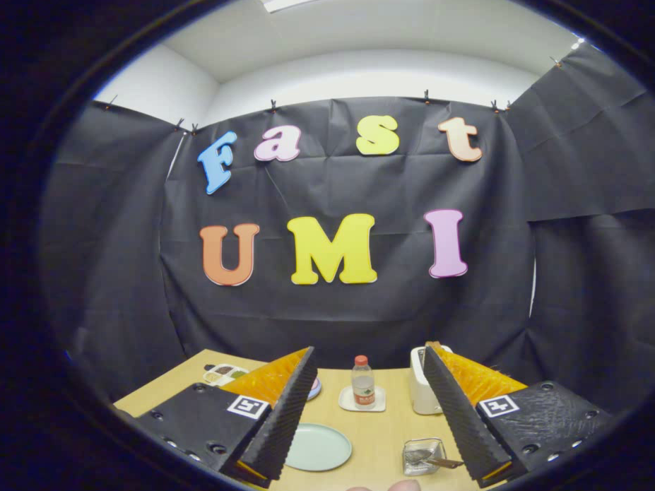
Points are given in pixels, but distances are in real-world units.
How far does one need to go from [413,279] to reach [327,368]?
1.883 feet

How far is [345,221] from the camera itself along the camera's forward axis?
2.830 feet

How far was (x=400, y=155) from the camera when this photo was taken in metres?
0.831

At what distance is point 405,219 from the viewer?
82.2 cm

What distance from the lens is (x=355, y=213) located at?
0.856 metres

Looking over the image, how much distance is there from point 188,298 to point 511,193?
1608mm

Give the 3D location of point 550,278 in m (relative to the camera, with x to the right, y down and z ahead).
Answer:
(0.890, 0.153, 0.578)

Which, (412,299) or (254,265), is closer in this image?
(412,299)

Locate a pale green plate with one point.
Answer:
[318,446]

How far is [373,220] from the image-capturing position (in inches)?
33.26

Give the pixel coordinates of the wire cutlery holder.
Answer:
[422, 455]

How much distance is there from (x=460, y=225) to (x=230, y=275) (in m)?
0.984

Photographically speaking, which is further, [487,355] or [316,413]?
[487,355]

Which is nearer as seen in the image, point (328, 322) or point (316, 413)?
point (316, 413)

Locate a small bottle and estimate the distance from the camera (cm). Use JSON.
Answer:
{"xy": [362, 382], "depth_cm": 44.4}

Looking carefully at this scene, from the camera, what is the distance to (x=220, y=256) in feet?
3.078

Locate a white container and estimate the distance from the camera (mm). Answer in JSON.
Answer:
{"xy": [422, 390], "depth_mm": 389}

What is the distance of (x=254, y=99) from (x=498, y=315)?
5.722ft

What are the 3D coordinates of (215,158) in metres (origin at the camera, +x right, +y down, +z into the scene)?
(-0.583, -0.488, 0.957)

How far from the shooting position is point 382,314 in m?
0.819

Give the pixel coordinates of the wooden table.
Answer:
(377, 445)

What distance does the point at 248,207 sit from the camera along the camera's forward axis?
0.923m
